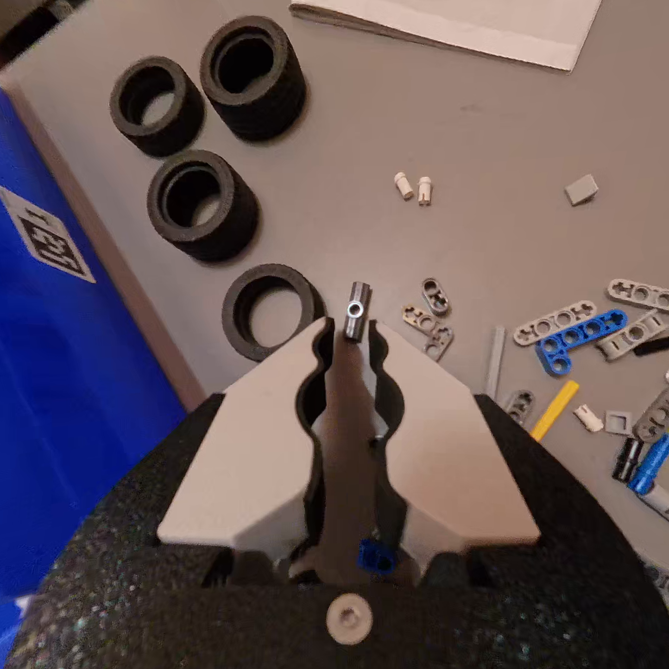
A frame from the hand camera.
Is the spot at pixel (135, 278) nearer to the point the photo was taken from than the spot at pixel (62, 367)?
no

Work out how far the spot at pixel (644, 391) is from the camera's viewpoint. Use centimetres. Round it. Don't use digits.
thirteen centimetres

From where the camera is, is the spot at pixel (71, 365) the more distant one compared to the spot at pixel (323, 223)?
no

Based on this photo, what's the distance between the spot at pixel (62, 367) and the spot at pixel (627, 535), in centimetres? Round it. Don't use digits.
twenty centimetres

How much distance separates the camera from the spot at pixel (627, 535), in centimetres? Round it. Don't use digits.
thirteen centimetres

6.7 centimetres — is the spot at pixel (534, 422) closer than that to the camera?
no

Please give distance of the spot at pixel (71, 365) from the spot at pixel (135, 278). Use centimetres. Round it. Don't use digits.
eight centimetres

